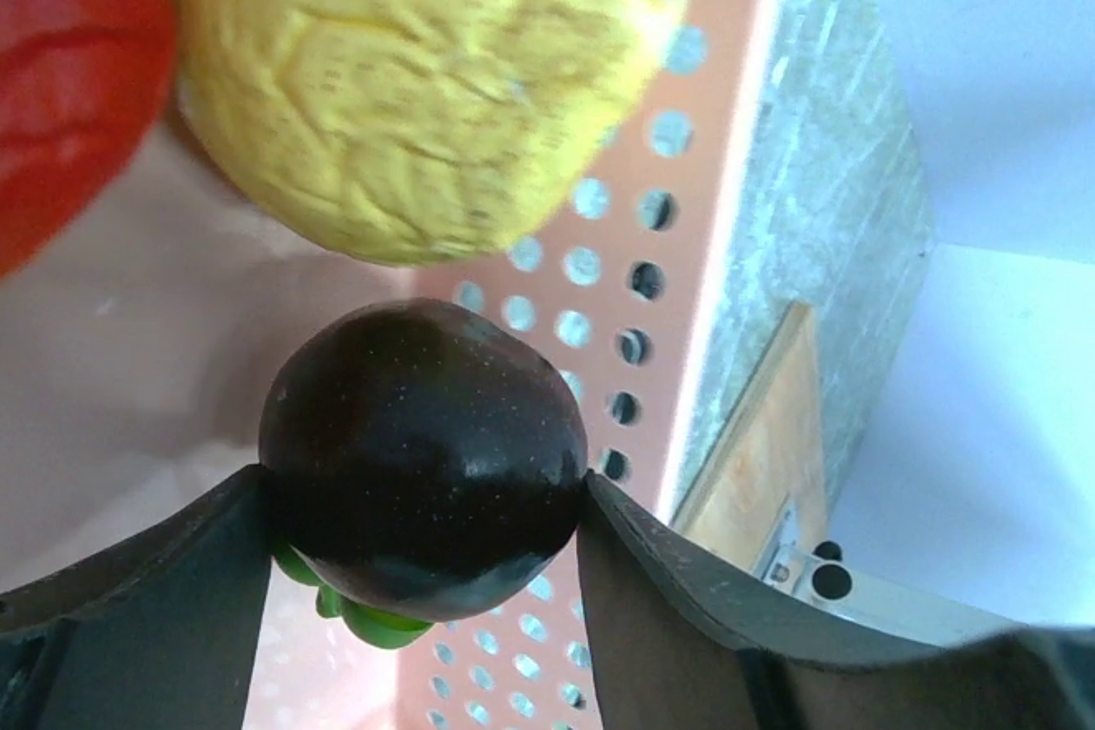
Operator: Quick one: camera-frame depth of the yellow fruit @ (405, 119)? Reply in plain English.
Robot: Approximately 3.6 inches.
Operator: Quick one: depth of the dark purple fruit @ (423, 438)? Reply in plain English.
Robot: Approximately 4.6 inches.
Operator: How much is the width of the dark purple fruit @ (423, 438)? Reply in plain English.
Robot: Close to 2.3 inches.
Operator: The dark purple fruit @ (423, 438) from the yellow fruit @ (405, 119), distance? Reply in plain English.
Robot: Best guess: 2.0 inches.
